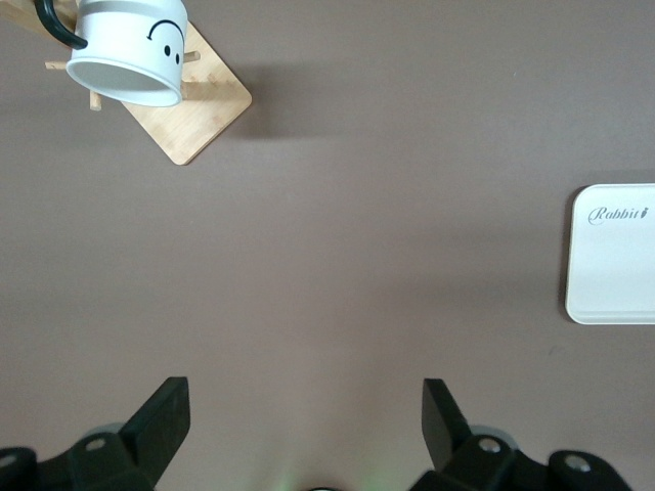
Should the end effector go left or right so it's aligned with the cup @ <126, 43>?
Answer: left
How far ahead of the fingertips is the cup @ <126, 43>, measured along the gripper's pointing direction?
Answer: about 7.0 in
